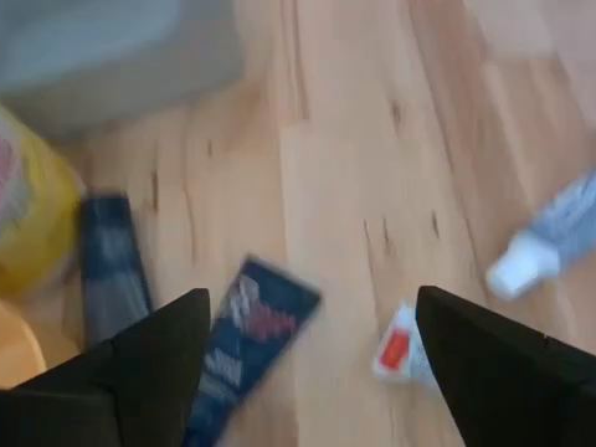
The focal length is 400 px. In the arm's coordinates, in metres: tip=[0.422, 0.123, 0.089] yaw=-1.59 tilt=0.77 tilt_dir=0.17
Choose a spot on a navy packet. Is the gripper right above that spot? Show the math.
Navy packet: at (270, 304)
Spot straight below the gripper: (340, 343)
Gap right in the picture ≈ -0.033 m
Gap up in the picture ≈ 0.019 m
Picture right, in the arm's axes = (cos(yaw), sin(yaw)) = (cos(-1.59), sin(-1.59)) = (-0.019, -1.000)
Picture up, in the arm's axes = (-sin(yaw), cos(yaw)) = (1.000, -0.019)
Move = gap right × picture right + gap up × picture up = -0.033 × (-0.019, -1.000) + 0.019 × (1.000, -0.019) = (0.020, 0.033) m
Target = tip + move = (0.422, 0.123) + (0.020, 0.033) = (0.442, 0.156) m
Length of the move = √(0.020² + 0.033²) = 0.039 m
Lined up (within 0.02 m)? 0.039 ≥ 0.02, so no
